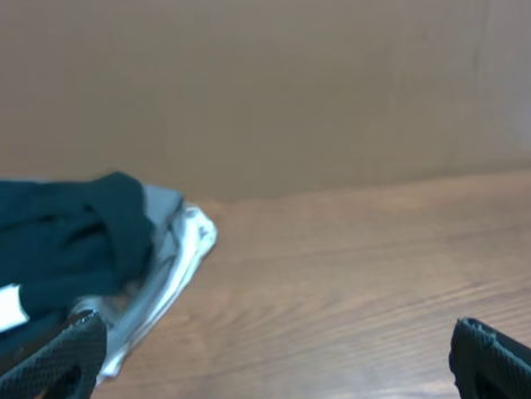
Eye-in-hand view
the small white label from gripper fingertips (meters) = 0.342
